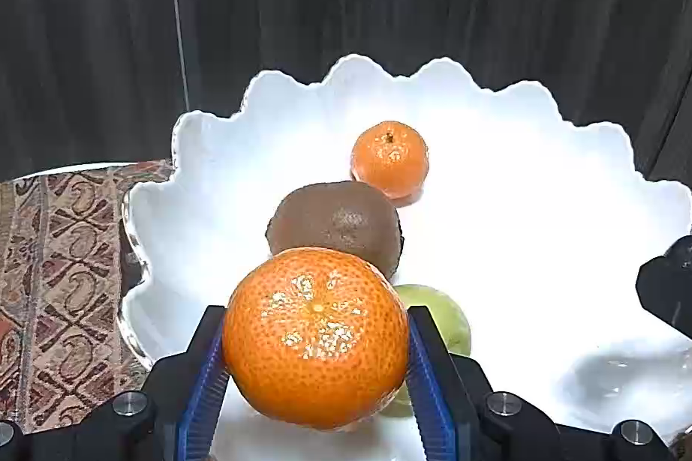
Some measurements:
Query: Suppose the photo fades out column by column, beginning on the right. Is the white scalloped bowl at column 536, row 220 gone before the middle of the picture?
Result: Yes
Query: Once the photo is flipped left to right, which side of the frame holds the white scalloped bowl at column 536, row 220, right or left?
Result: Left
